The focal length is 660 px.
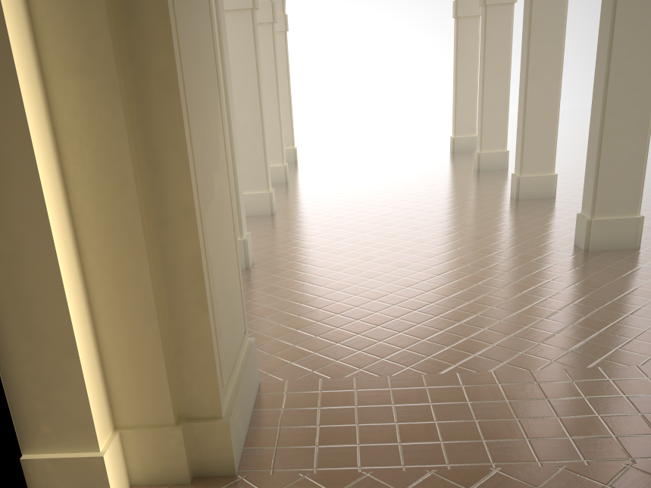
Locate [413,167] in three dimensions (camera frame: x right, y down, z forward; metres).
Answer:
(2.28, -1.93, 17.96)

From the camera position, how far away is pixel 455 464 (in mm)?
4331

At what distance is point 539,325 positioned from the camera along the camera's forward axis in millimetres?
6715

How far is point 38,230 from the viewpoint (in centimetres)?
359

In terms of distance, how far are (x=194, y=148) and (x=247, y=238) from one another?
536cm

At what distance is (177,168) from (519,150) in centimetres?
1014

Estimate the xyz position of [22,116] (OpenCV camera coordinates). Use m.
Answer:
(-1.53, -0.63, 3.45)

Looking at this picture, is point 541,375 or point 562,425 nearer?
point 562,425

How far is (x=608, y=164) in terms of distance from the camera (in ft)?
29.6

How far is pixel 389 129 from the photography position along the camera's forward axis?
29.4 meters

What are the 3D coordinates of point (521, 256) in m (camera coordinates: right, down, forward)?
(2.65, 0.18, 9.20)

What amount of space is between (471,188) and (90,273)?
1153cm

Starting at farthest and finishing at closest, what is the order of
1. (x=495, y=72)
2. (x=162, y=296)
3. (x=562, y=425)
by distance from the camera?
1. (x=495, y=72)
2. (x=562, y=425)
3. (x=162, y=296)

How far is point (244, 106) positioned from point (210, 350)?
30.0ft

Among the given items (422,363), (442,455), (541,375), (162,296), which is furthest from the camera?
(422,363)

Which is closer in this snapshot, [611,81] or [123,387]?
[123,387]

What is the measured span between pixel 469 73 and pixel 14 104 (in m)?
17.9

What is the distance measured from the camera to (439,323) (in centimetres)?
693

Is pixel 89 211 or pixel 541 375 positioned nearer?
pixel 89 211

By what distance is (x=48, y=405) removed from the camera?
3.84 metres

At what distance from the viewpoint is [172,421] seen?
4184 mm

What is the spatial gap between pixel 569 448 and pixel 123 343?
121 inches

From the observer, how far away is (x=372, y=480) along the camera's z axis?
4193mm
